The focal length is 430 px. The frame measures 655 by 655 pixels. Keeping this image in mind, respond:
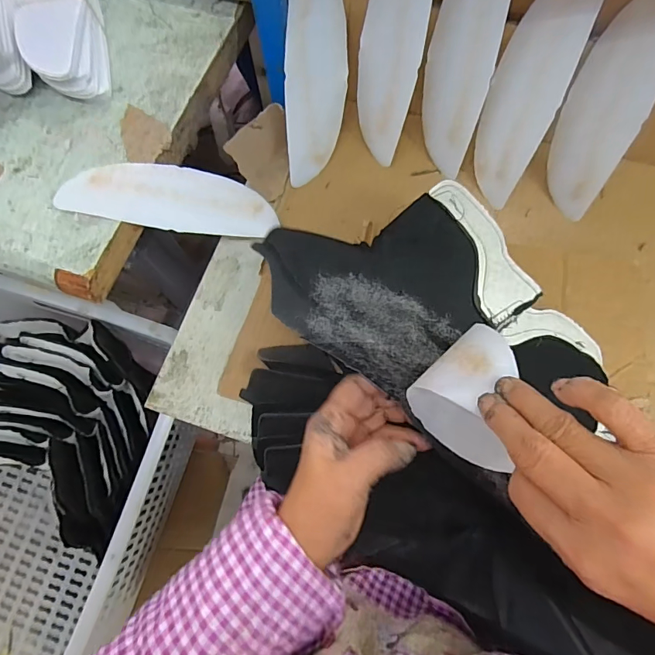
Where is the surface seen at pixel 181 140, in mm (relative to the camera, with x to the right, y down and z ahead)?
(-168, -217, 490)

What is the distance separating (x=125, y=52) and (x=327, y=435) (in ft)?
1.703

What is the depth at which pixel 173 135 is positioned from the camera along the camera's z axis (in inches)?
18.67

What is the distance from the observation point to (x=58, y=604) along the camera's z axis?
698 millimetres

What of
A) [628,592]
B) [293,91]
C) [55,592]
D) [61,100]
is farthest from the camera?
[55,592]

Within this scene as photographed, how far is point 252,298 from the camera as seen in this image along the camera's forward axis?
1.540 ft

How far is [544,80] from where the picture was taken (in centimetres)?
39.5

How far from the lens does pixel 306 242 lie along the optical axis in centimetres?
37.7

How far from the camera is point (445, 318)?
36.1cm

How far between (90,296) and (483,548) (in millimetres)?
422

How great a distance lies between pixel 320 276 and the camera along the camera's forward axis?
1.200 ft

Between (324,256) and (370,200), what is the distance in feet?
0.520

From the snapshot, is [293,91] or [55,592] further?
[55,592]

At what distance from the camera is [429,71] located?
0.443 m

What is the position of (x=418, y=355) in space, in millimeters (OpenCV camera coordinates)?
(72, 21, 343)

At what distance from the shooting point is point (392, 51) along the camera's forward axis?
42.2 centimetres

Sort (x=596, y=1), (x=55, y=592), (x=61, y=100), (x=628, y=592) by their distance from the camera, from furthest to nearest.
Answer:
(x=55, y=592) → (x=61, y=100) → (x=596, y=1) → (x=628, y=592)

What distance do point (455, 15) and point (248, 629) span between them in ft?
1.721

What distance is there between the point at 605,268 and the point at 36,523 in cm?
89.1

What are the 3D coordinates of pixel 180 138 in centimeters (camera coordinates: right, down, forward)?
(-16.8, -21.9, 48.6)

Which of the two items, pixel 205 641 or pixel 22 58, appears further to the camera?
pixel 22 58

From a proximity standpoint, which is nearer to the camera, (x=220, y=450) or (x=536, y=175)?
(x=536, y=175)

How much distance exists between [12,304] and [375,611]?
0.699 m
